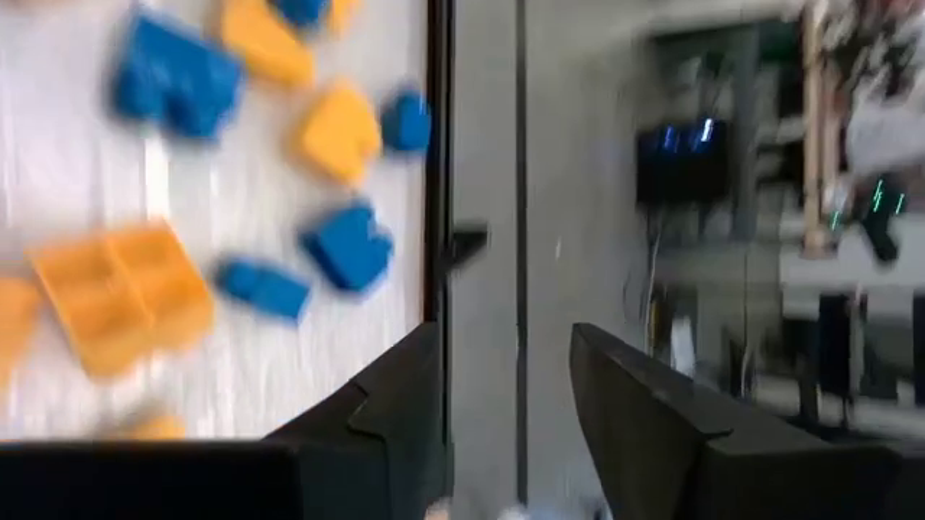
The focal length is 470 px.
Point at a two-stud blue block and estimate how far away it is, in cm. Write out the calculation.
Location: (252, 280)
Opposite edges: (222, 265), (303, 306)
Apparent size = √((303 - 222)² + (306 - 265)²) = 91 px
Physical size ≈ 6.0 cm
Depth = focal length × physical size / apparent size = 470 × 6.0 / 91 = 31.0 cm
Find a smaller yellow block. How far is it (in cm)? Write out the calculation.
Location: (338, 135)
Opposite edges: (311, 111), (377, 154)
Apparent size = √((377 - 311)² + (154 - 111)²) = 79 px
Physical size ≈ 6.3 cm
Depth = focal length × physical size / apparent size = 470 × 6.3 / 79 = 37.5 cm
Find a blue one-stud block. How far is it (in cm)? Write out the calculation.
Location: (349, 246)
Opposite edges: (330, 217), (372, 282)
Apparent size = √((372 - 330)² + (282 - 217)²) = 77 px
Physical size ≈ 6.1 cm
Depth = focal length × physical size / apparent size = 470 × 6.1 / 77 = 37.2 cm
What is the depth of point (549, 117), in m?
2.118
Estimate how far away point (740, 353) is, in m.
3.528
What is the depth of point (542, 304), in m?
2.116
